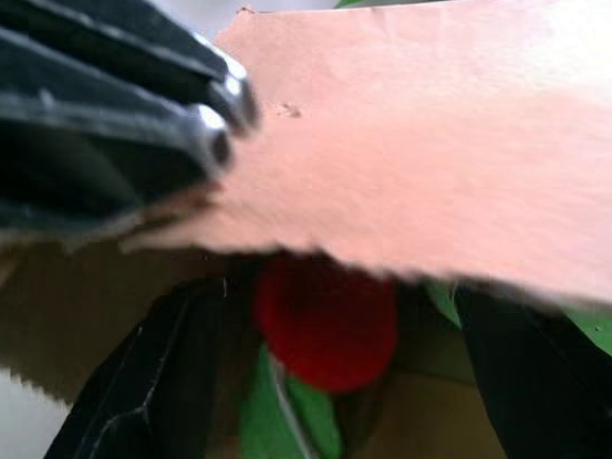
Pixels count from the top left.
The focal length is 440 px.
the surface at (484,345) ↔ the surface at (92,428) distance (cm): 7.0
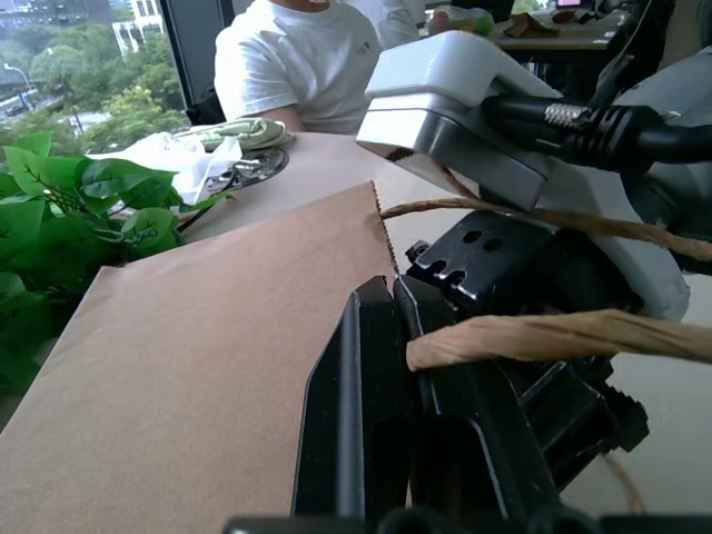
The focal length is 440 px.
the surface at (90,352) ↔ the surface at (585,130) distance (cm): 18.7
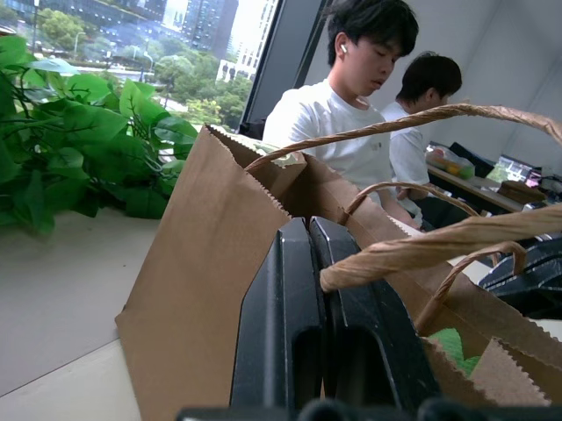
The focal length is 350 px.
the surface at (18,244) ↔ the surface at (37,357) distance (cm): 12.0
